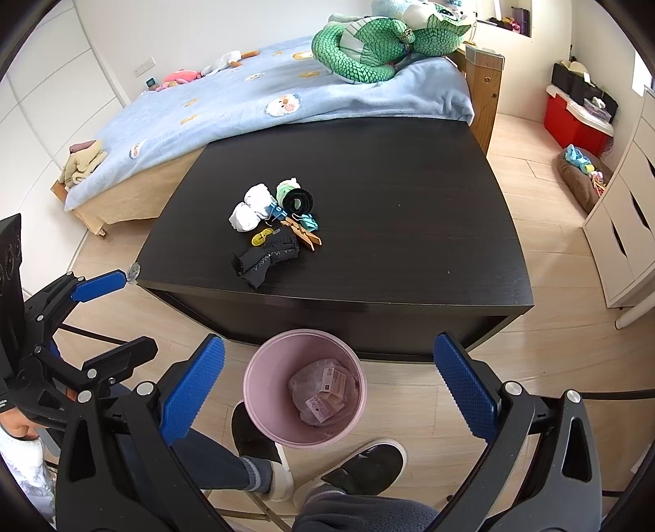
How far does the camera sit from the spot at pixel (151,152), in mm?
560mm
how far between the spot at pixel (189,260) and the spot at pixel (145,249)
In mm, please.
136mm
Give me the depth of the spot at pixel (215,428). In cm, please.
53.6cm
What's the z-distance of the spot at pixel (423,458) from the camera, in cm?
42.0cm
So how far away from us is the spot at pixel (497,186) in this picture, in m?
0.293m
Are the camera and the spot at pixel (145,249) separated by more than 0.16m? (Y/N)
Y
